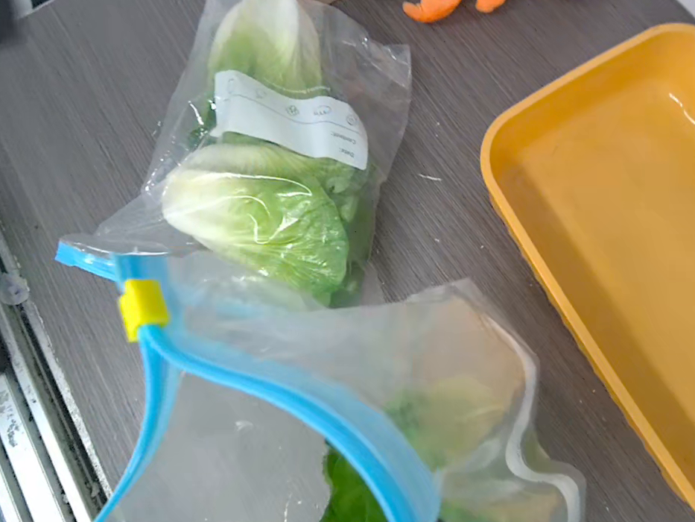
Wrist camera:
The distance between the lens and point (x=635, y=73) is 42.2 centimetres.
Depth comparison of point (x=253, y=204) and point (x=421, y=48): the farther is point (x=421, y=48).
Of point (x=682, y=233) and point (x=63, y=413), the more distant from the viewpoint is point (x=63, y=413).
Measured from the camera, point (x=331, y=242) is 39.8 centimetres away.
Measured from the camera, point (x=632, y=115) is 44.3 centimetres away.
From point (x=63, y=413) to point (x=253, y=204) it is 25.5 centimetres.
